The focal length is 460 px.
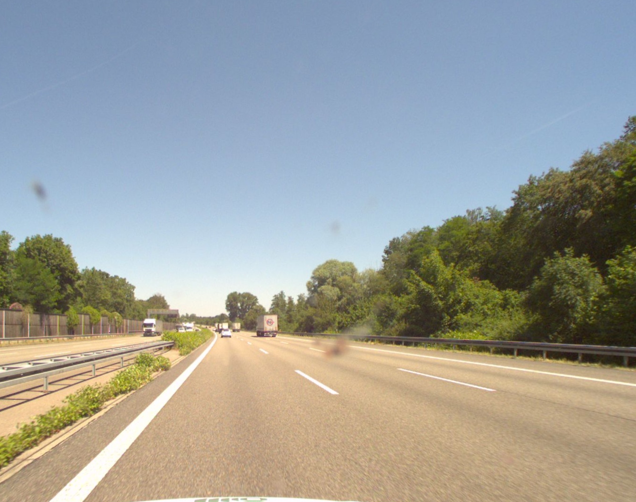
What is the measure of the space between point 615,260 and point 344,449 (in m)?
20.8

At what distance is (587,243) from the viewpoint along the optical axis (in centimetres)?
5136

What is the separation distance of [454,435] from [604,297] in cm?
1974

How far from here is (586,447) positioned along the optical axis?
616cm

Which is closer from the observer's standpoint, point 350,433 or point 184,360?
point 350,433

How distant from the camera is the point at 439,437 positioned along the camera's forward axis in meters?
6.43

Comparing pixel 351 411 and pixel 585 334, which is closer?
pixel 351 411

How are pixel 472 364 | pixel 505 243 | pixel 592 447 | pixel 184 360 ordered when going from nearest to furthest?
pixel 592 447 < pixel 472 364 < pixel 184 360 < pixel 505 243

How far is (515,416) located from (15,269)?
2590 inches

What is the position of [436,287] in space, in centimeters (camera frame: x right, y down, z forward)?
(911, 315, 3983)

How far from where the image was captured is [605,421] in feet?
25.9

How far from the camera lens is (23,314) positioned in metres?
45.9

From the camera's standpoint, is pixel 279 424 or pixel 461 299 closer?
pixel 279 424

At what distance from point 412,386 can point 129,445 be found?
26.7 ft

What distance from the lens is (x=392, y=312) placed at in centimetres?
4895

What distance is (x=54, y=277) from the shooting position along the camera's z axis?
6146 centimetres

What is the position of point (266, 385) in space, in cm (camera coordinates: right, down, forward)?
(-140, 352, 1176)

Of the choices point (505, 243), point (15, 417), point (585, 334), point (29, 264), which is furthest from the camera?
point (505, 243)

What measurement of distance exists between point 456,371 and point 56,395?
494 inches

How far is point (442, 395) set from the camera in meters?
10.4

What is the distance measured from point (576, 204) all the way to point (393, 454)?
177 feet

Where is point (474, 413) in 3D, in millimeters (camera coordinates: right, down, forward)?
(2622, 2794, 8277)

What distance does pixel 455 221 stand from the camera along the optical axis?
74941 millimetres
